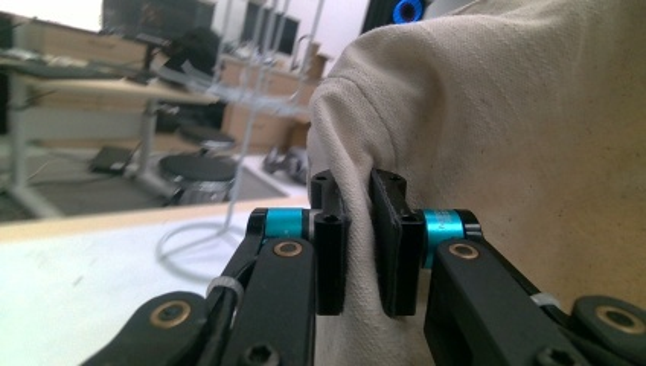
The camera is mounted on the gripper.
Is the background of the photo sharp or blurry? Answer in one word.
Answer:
Blurry
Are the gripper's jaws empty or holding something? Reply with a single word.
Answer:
Holding
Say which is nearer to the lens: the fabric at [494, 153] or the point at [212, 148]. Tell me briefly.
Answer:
Going with the fabric at [494, 153].
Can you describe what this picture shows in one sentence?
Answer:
A black robotic gripper with teal accents pinches a piece of beige fabric above a white table, with a wire rack, desks, monitors and a stool in the background.
